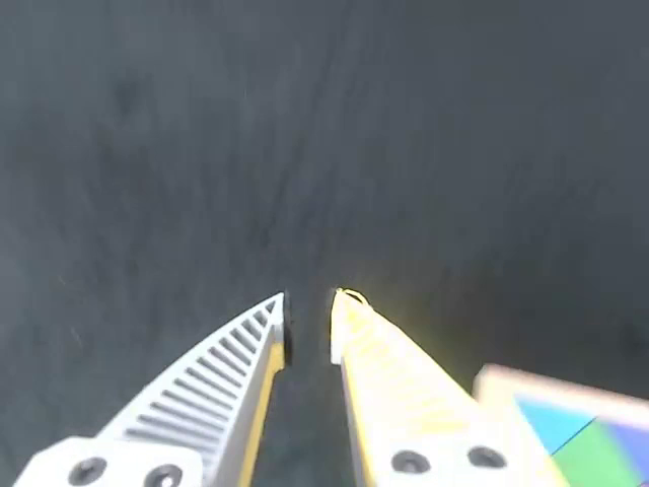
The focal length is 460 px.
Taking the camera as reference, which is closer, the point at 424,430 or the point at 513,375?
the point at 424,430

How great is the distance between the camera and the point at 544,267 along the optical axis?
26.0 centimetres

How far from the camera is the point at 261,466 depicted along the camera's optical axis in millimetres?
219

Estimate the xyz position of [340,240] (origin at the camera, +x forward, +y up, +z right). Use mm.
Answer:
(253, -2, 15)

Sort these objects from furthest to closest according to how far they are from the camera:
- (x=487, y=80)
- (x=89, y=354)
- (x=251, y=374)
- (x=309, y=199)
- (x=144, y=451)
1. (x=487, y=80)
2. (x=309, y=199)
3. (x=89, y=354)
4. (x=251, y=374)
5. (x=144, y=451)

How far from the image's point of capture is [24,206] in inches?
9.57

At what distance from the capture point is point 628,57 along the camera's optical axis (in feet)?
1.00

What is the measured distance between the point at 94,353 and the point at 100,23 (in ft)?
0.63

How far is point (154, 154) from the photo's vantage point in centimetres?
25.6

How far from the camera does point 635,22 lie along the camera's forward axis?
0.31 m

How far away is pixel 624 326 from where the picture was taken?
0.26 meters

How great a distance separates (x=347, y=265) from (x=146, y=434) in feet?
0.58

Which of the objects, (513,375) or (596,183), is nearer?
(513,375)

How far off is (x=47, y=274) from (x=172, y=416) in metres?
0.19

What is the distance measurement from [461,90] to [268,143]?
0.12 metres

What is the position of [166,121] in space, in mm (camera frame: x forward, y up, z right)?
(263, 66, -83)

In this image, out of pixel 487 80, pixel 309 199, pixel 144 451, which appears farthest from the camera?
pixel 487 80

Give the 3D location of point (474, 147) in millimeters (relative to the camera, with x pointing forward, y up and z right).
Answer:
(276, 54, 95)

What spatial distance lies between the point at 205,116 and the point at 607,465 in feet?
0.91

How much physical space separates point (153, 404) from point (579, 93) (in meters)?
0.31

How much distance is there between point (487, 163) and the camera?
0.27 metres

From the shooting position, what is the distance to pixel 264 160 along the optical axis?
0.26 meters

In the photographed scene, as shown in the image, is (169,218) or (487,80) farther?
(487,80)
